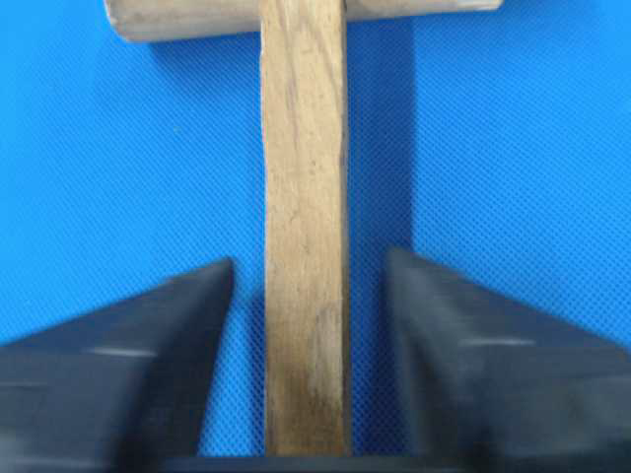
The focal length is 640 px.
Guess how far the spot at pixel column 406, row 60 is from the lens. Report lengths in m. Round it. 0.20
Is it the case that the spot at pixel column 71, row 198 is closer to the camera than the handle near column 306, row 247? no
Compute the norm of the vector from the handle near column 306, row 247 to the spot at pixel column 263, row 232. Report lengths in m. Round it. 0.04
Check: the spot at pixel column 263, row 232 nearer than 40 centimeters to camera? yes
